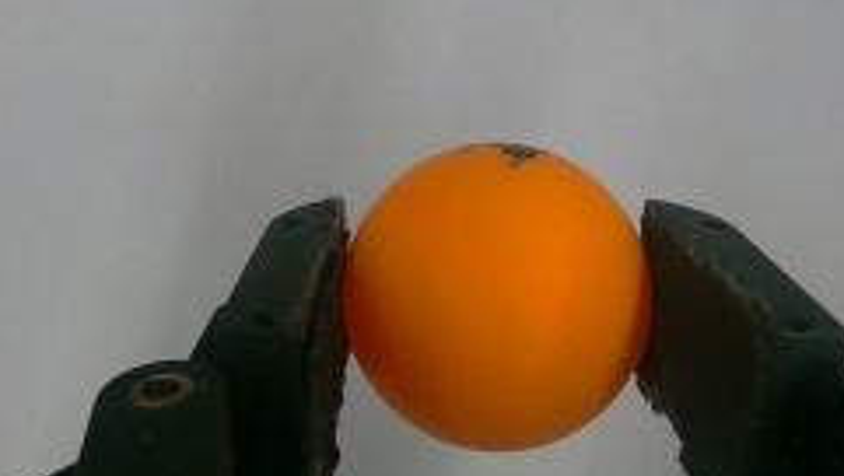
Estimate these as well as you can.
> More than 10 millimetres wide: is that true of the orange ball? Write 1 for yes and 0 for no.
1
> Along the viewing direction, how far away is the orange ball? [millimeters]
77
